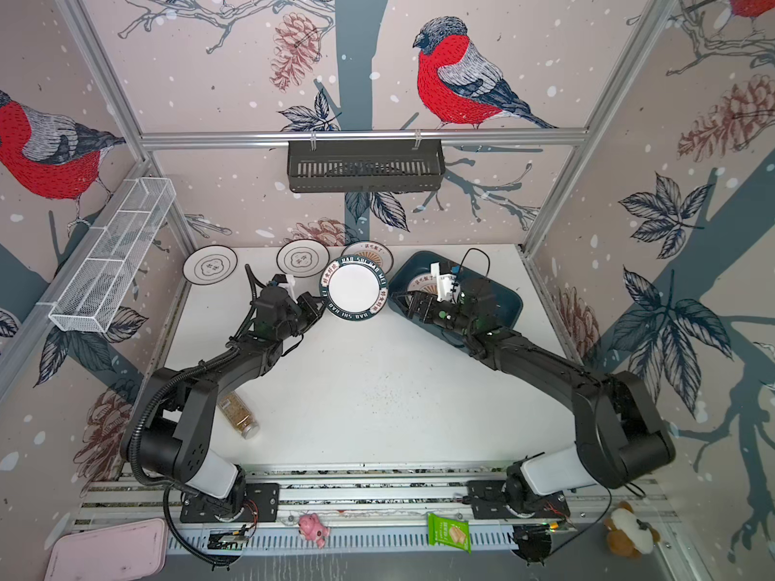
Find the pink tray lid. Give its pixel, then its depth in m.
(133, 548), 0.679 m
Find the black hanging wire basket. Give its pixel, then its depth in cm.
(416, 165), 95.2 cm
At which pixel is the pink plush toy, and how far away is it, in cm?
(310, 526), 69.5 cm
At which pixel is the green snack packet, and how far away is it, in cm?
(451, 532), 69.6 cm
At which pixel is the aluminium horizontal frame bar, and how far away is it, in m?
(147, 136), 0.938 m
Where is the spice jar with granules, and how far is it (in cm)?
(240, 419), 81.7 cm
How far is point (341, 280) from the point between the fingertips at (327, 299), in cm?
6.6
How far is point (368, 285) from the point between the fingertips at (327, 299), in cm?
11.5
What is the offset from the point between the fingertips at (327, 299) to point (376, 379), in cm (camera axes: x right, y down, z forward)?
12.7, 21.3, 3.7
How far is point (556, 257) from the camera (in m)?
1.123
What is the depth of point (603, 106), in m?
0.868
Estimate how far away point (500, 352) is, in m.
0.623
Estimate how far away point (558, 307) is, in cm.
110.6
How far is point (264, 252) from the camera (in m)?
1.218
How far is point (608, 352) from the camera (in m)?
0.892
